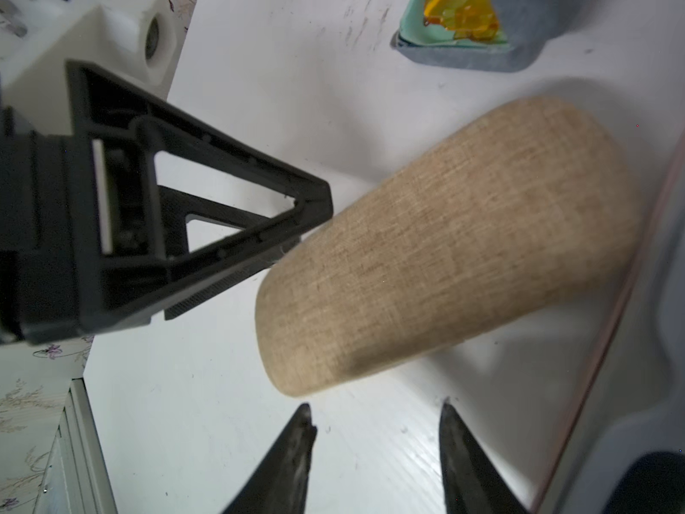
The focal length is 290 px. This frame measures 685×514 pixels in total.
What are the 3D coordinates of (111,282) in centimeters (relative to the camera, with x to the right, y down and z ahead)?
(-6.1, 0.6, 8.3)

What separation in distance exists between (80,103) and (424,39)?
131 mm

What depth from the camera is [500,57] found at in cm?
10.9

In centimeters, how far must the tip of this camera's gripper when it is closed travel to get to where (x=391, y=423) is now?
4.2

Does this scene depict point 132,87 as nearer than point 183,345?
Yes

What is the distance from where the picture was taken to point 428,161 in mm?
93

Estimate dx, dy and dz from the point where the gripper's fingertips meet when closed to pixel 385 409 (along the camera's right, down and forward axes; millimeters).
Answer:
(11, 15, 37)

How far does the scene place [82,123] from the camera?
0.262 feet

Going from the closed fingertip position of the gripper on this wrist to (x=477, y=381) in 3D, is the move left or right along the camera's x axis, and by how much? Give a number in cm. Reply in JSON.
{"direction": "right", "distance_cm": 4.4}

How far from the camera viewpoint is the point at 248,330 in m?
0.203

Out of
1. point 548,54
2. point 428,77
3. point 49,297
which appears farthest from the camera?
point 428,77

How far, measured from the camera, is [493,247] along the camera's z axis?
80 millimetres

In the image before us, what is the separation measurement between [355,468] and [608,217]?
140mm

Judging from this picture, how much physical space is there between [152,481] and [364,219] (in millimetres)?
306

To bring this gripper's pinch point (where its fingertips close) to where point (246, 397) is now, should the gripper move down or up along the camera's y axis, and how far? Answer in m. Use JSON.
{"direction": "down", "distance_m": 0.036}

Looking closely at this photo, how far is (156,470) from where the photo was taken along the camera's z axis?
262mm

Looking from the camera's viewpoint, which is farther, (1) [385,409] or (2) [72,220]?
(1) [385,409]

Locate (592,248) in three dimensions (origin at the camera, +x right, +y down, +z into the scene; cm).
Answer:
(6.7, -0.2, 7.1)

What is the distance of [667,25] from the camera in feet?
0.272

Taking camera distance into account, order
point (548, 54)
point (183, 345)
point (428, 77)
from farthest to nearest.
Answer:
point (183, 345)
point (428, 77)
point (548, 54)

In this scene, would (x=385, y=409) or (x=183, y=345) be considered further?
(x=183, y=345)

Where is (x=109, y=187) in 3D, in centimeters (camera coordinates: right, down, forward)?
(-6.3, -1.8, 8.4)

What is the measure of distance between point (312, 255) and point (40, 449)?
598 mm

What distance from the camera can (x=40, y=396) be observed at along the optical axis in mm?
431

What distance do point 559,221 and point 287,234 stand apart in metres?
0.092

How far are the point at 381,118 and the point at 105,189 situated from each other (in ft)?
0.390

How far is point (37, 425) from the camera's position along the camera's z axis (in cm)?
44.1
